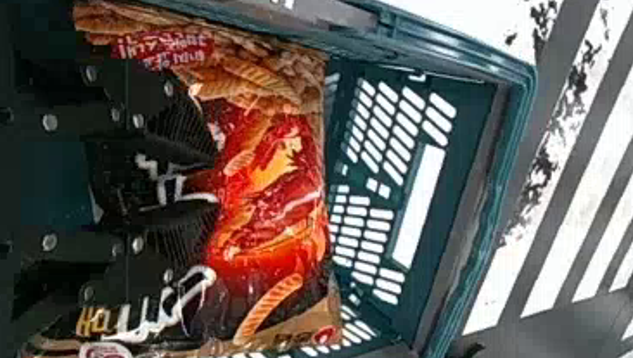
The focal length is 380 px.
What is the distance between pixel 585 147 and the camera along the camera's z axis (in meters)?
2.318

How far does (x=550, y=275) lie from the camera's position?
2765 millimetres

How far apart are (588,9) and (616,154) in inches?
53.08

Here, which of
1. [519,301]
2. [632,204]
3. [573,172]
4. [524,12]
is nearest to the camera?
[524,12]

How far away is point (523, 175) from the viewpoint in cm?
202.3

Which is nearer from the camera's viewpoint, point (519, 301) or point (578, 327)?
point (519, 301)

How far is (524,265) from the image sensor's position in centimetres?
245.0

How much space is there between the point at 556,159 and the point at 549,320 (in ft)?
5.613

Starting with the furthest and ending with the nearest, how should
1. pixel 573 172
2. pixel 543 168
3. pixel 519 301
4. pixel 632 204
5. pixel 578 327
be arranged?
pixel 578 327
pixel 632 204
pixel 519 301
pixel 573 172
pixel 543 168

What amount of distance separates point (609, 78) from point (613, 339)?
433.9 cm

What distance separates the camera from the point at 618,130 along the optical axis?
8.203ft

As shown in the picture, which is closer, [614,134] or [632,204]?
[614,134]

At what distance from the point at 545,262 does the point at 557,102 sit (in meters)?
1.259

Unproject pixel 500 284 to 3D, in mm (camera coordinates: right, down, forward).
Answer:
(1184, 679, 2346)

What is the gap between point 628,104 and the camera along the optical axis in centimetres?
244.4

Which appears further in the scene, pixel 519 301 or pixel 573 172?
pixel 519 301

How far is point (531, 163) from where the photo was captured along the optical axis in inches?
79.99

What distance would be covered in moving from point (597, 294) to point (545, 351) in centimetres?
87.6

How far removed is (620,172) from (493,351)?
1.695 metres

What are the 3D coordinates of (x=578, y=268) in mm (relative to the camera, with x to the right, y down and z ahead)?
(2212, 760, 3043)

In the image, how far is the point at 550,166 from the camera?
2.154m

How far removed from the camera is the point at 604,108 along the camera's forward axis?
7.442ft

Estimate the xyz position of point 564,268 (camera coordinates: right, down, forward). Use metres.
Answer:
(1.961, 0.712, 2.855)
